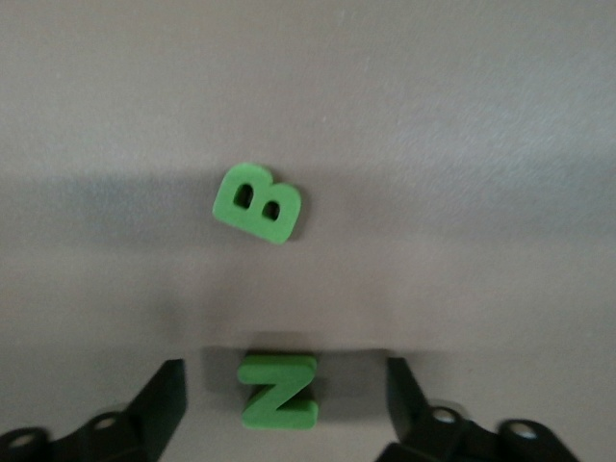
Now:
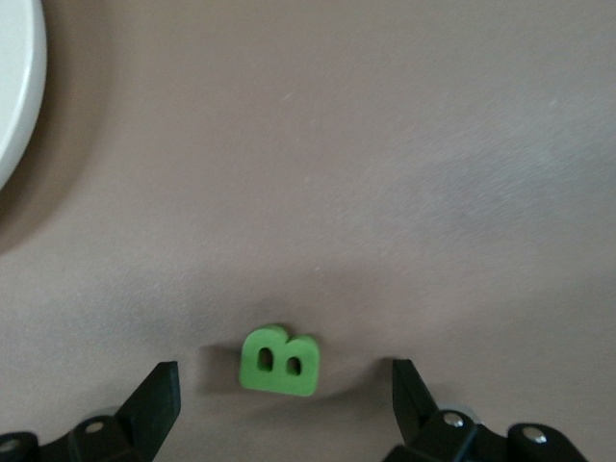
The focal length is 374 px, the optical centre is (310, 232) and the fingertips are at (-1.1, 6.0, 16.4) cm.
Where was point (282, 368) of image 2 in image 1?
[259, 209]
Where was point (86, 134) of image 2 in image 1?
out of view
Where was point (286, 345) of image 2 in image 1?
[270, 188]
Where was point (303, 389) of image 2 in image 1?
[275, 235]
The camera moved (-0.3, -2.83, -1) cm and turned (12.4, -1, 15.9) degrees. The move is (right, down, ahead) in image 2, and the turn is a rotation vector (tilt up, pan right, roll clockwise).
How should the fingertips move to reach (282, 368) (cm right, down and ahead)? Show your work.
Same point in image 1: (259, 209)
Lens distortion: small
Corrected for the turn = (259, 209) rotated by (-12.4, 1, -15.9) degrees = (272, 304)
Parallax in y = 304 - 368 = -64 px
Pixels from centre = 304 - 232 = 72 px
Depth = (focal length * move down - pixels from centre * move ahead) / parallax = (374 * (-2.83) - 72 * (-1)) / (-64) = (-1058.42 - (-72)) / (-64) = -986.42 / (-64) = 15.4 cm
Right of the camera = (x - centre x) * depth / focal length = (282 - 310) * 15.4 / 374 = -1.2 cm
Down from the camera = (y - centre y) * depth / focal length = (368 - 232) * 15.4 / 374 = 5.6 cm
From the fingertips = (right, down, depth) - fingertips = (-1.2, 5.6, 15.4) - (-1.1, 6.0, 16.4) = (-0.1, -0.4, -1.0) cm
Would the fingertips close on that exact spot? yes
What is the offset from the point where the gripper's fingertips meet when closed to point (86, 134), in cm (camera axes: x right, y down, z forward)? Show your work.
Same point in image 1: out of view, so can't triangulate
Estimated depth ~ 17.4 cm
Right of the camera ~ -10.6 cm
Down from the camera ~ -4.6 cm
From the fingertips = (right, down, depth) - fingertips = (-10.6, -4.6, 17.4) - (-1.1, 6.0, 16.4) = (-9.5, -10.6, 1.0) cm
Would the fingertips close on that exact spot? no
